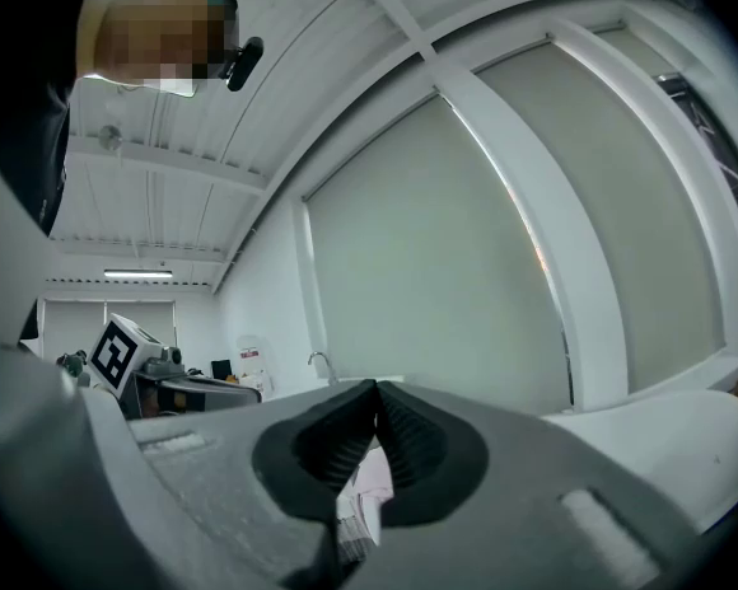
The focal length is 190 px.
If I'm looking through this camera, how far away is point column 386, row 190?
1283 millimeters

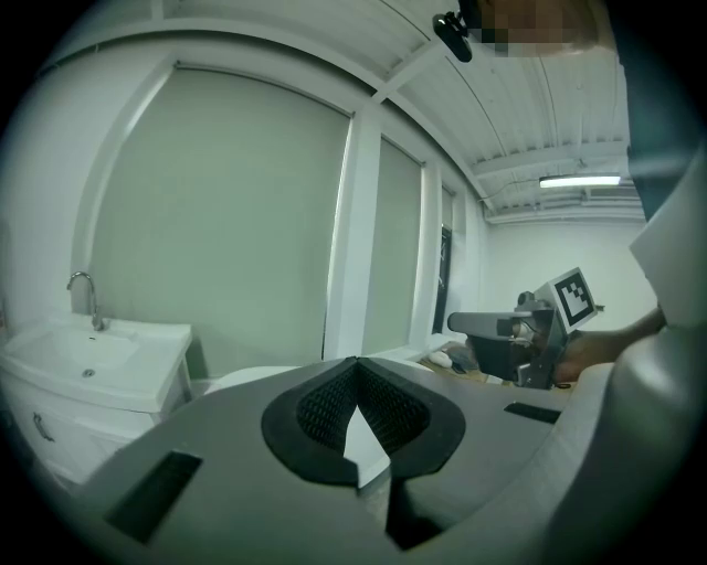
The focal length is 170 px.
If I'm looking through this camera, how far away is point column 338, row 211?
1195 millimeters

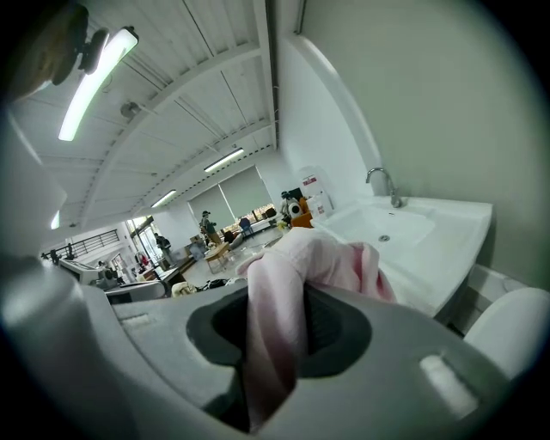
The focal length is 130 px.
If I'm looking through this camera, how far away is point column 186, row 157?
2745 millimeters

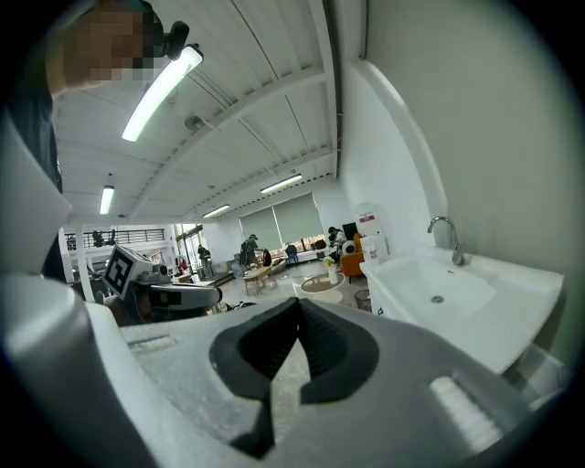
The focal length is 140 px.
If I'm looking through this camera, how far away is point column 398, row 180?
1008 millimeters

